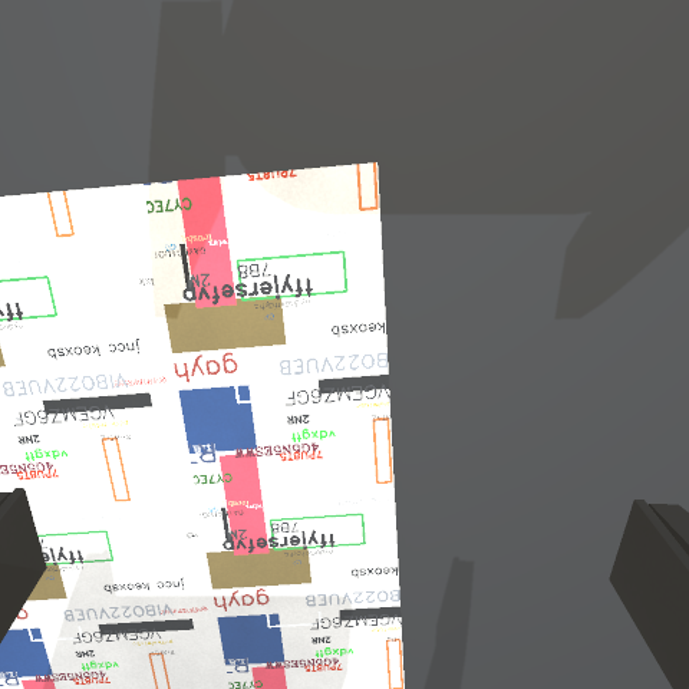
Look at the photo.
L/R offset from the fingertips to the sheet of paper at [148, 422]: Left: 51 millimeters
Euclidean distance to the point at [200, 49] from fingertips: 110 millimeters
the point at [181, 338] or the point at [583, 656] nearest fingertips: The point at [181, 338]
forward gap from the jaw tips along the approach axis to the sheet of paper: 59 millimeters
